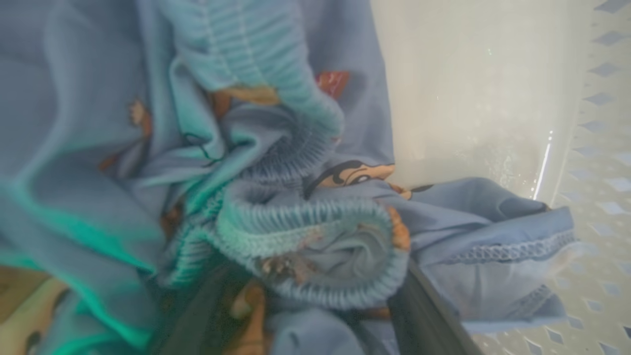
What depth would a depth sensor at the camera report for the surface at (495, 168)?
Options: 6.2 cm | 44.6 cm | 12.0 cm | 23.2 cm

12.0 cm

What depth would a depth sensor at the camera report for the surface at (466, 194)?
Options: 1.4 cm | 2.8 cm | 5.5 cm | 10.9 cm

10.9 cm

What depth would a depth sensor at the camera report for the surface at (436, 176)?
Options: 5.6 cm | 11.7 cm

11.7 cm

What depth would a depth sensor at the camera report for the surface at (520, 178)?
Options: 24.9 cm | 12.0 cm

12.0 cm

